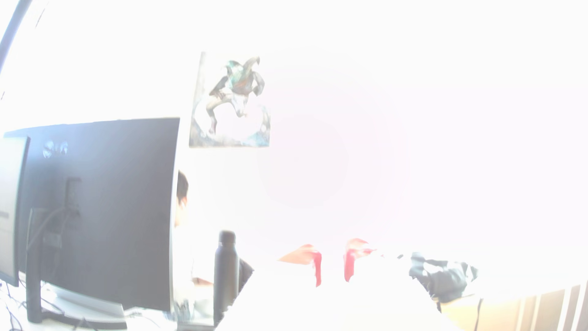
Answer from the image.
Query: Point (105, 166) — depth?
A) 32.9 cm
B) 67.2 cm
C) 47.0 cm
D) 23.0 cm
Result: B
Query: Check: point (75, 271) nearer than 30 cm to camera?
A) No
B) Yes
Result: A
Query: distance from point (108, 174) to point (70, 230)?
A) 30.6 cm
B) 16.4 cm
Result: B
